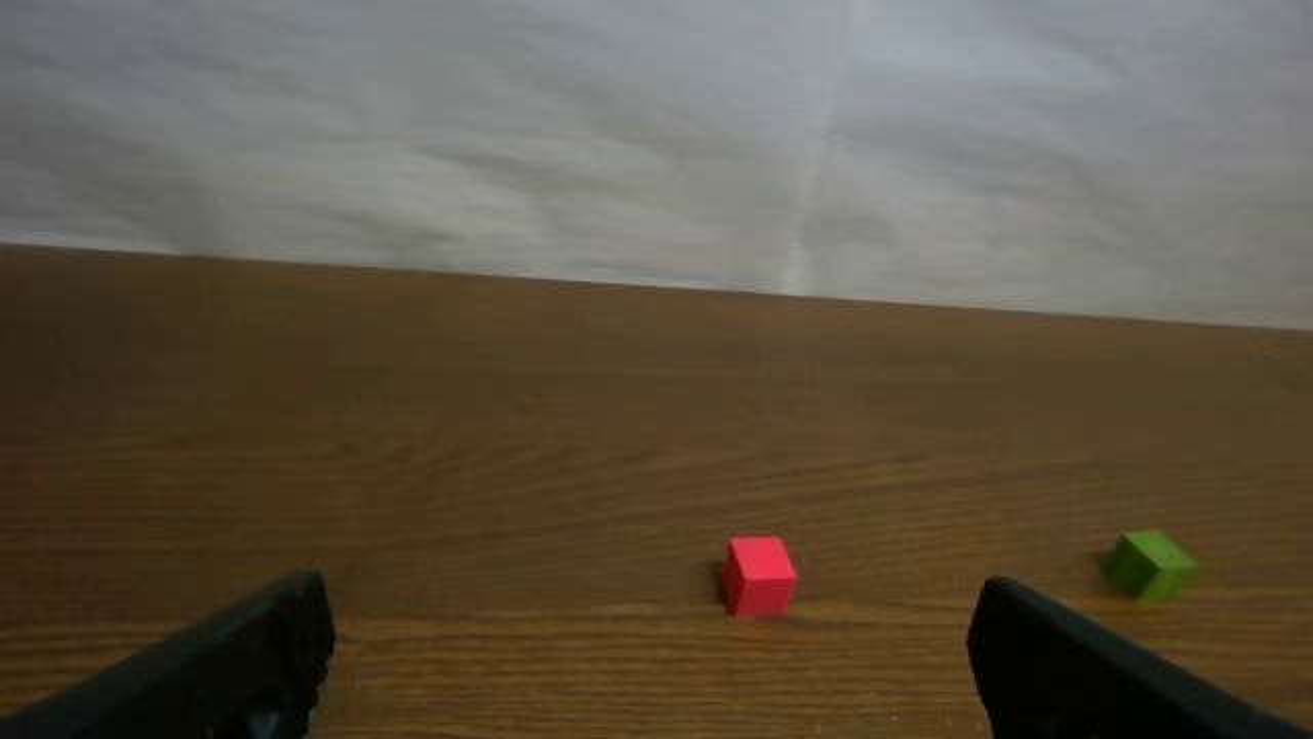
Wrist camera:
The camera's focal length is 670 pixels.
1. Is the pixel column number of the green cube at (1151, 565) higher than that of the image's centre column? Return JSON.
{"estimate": "yes"}
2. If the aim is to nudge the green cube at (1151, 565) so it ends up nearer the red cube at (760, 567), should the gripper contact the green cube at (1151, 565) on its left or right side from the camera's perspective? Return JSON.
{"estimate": "right"}
